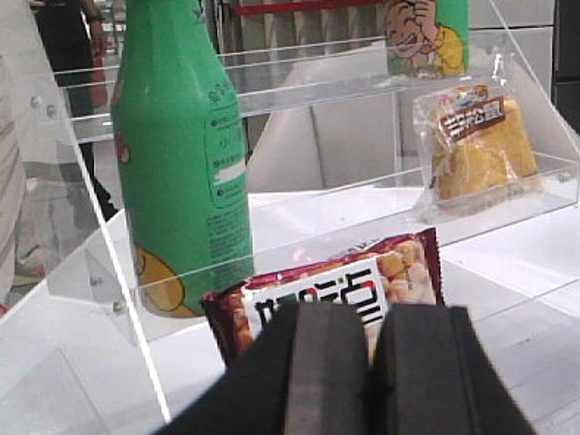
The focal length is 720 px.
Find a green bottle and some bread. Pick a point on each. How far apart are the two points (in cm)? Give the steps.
Green bottle: at (181, 121), depth: about 35.5 cm
Bread: at (477, 144), depth: about 50.3 cm
Difference across the image: about 16.8 cm
Depth difference = 50.3 - 35.5 = 14.8 cm
Distance = sqrt(difference across the image^2 + depth difference^2) = sqrt(16.8^2 + 14.8^2) = 22.4 cm
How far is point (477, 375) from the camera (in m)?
0.10
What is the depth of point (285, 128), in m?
1.08
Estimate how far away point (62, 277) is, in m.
0.48
